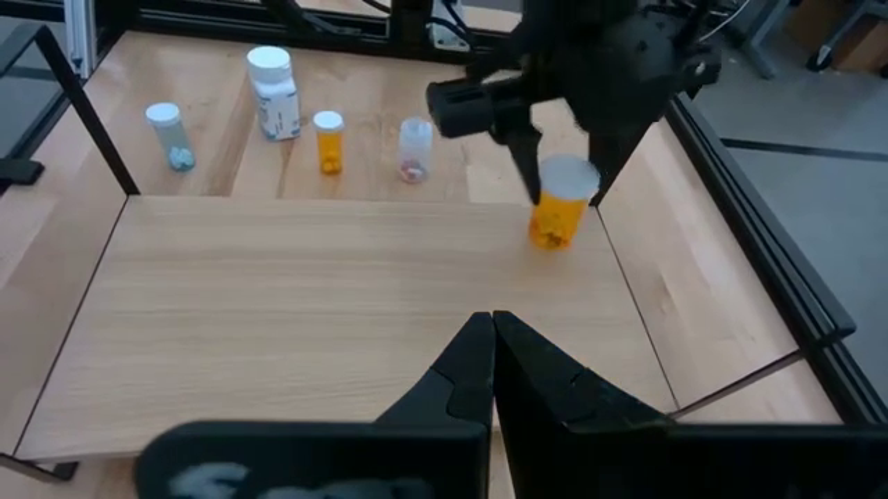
Still short of the white cap @ column 569, row 176 after the jaws advance 53 centimeters straight ahead? no
which way to nudge the arm for the white cap @ column 569, row 176, left or right right
